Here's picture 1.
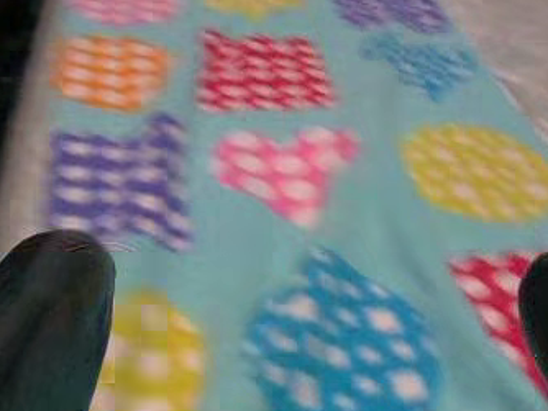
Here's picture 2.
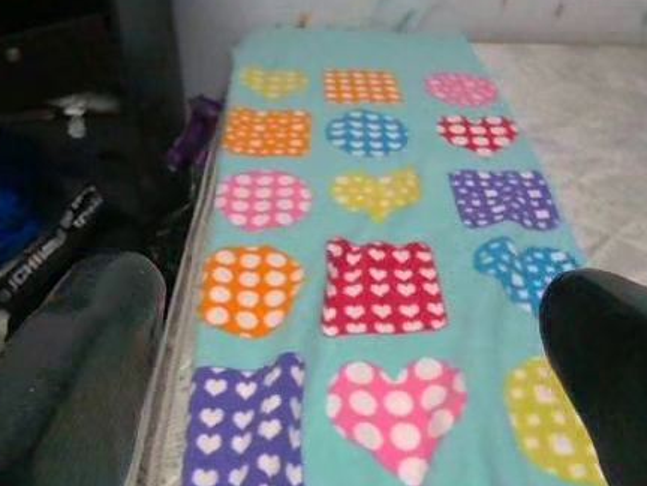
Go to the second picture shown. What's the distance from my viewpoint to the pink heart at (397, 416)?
From the look of it, the pink heart at (397, 416) is 54.1 centimeters from the camera.
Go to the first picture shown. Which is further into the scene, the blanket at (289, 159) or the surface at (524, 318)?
Between the blanket at (289, 159) and the surface at (524, 318), the object deeper in the scene is the blanket at (289, 159).
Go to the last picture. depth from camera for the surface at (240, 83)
The image puts the surface at (240, 83) at a depth of 106.1 centimeters.
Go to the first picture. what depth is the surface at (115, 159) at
The surface at (115, 159) lies at roughly 51.3 centimeters from the camera.
